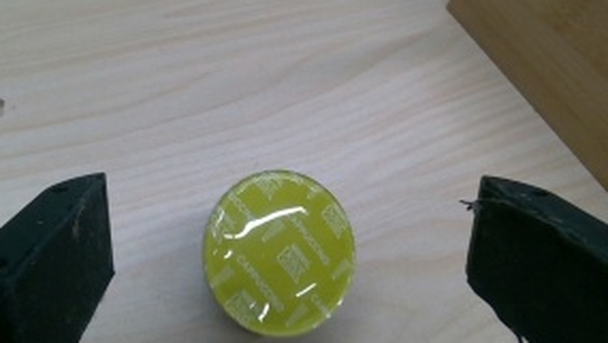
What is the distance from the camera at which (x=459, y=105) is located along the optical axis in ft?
0.823

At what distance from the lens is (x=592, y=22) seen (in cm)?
22.3

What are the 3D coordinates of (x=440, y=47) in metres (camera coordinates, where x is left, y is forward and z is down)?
(-0.076, 0.274, -0.070)

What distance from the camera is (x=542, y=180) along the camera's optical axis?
0.767 ft

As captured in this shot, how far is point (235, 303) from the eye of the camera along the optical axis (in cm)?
14.0

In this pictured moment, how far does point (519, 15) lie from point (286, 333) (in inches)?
8.14

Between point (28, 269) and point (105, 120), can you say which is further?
point (105, 120)

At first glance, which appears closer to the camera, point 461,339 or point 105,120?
point 461,339

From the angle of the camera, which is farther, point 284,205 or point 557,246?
point 284,205

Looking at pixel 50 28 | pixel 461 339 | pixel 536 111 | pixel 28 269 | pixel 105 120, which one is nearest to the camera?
pixel 28 269

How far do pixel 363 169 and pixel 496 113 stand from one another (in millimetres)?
86

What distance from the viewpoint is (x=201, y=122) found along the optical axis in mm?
213

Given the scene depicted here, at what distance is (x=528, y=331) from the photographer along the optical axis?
0.288 feet

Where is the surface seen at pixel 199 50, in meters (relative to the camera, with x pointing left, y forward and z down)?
(0.055, 0.238, -0.064)

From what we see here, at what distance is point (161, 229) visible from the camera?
0.180 meters

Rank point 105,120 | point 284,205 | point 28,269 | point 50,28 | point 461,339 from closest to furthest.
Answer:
point 28,269, point 284,205, point 461,339, point 105,120, point 50,28

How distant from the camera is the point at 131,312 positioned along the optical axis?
161mm

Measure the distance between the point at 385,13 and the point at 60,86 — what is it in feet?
0.611

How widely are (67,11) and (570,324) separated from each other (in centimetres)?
25.6

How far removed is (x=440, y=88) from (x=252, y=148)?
0.110 meters

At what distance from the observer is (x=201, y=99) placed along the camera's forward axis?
0.724 feet

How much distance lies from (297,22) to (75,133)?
13.6 cm

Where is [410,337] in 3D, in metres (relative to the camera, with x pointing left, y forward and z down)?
(-0.039, 0.177, 0.062)
